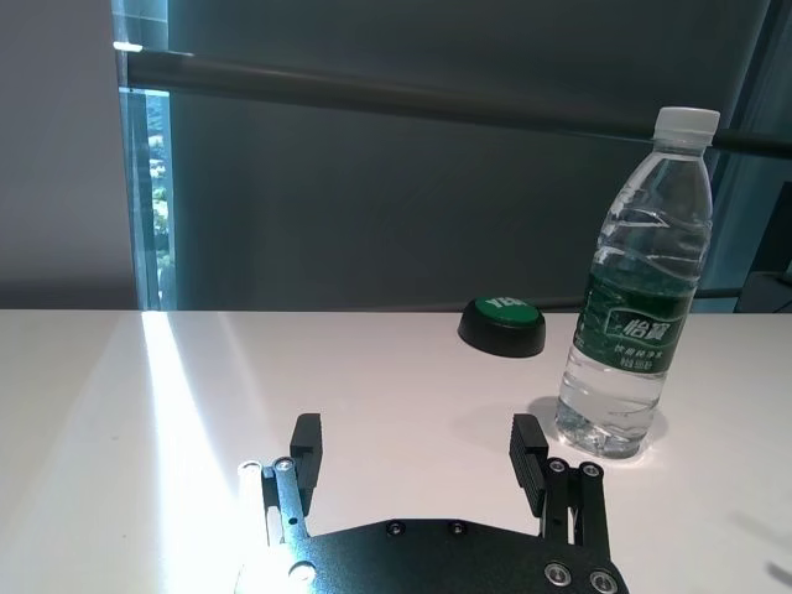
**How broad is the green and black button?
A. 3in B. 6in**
A

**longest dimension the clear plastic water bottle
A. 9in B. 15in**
A

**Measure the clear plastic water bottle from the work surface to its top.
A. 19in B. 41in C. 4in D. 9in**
D

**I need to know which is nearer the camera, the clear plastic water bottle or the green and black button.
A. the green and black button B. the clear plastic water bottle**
B

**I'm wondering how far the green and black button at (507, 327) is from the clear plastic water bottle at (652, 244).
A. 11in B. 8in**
B

